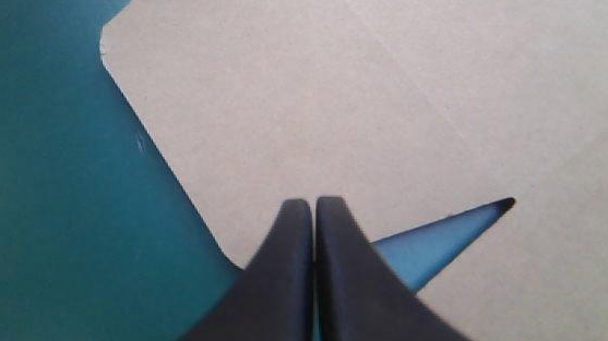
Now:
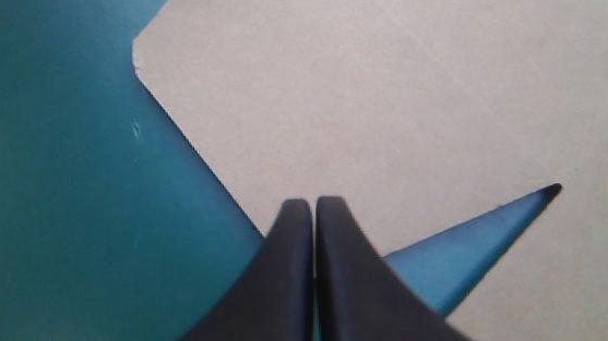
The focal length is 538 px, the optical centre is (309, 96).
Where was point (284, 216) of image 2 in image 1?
on the gripper
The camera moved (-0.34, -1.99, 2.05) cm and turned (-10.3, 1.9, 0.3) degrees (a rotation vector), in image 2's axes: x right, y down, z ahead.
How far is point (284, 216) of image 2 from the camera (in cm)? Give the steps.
Same point in image 1: it moves with the camera, so can't triangulate
Depth by eye ≈ 10.5 cm
